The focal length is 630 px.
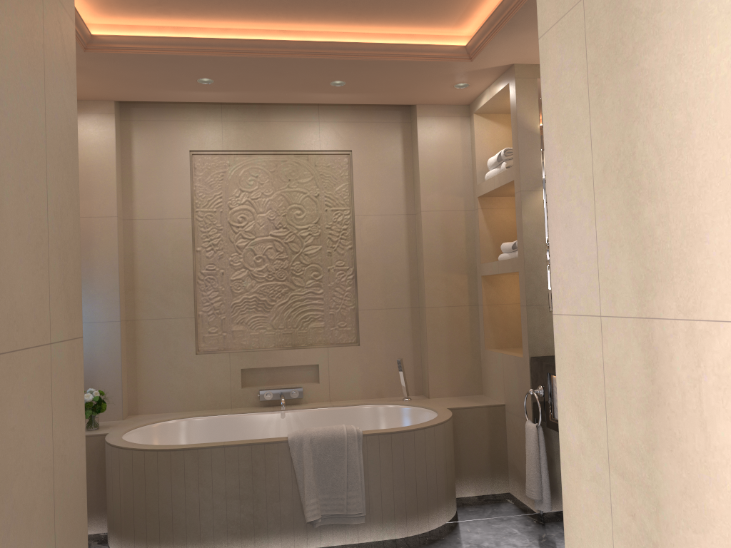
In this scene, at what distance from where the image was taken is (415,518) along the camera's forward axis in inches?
127

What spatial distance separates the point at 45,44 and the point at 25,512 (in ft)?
2.50

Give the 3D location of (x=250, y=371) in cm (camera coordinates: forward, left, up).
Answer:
(416, 75, -64)

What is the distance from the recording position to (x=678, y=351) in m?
1.01

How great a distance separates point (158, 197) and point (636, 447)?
11.6 feet

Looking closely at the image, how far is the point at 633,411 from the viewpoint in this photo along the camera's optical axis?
1140 millimetres

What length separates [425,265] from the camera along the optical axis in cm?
420

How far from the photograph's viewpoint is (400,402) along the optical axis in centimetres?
405

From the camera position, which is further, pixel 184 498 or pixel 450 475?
pixel 450 475

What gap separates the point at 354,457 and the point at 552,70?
2233mm

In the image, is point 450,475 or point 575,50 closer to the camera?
point 575,50

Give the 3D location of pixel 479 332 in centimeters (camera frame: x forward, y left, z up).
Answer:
(425, -76, -39)

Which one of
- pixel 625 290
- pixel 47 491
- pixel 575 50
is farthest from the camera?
pixel 575 50

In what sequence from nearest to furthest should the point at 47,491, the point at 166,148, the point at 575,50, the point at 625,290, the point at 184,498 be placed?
the point at 47,491, the point at 625,290, the point at 575,50, the point at 184,498, the point at 166,148

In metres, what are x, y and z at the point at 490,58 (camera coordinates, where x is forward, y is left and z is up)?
(3.46, -0.68, 1.18)

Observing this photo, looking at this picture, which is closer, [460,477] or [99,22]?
[99,22]

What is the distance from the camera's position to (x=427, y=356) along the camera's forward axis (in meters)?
4.18

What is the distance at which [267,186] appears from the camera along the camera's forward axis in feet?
13.8

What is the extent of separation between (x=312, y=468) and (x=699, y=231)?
95.9 inches

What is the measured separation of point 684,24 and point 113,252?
3.54 metres

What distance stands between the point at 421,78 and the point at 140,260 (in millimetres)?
2081

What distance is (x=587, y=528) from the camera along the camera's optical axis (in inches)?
51.7

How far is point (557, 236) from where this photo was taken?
1399mm
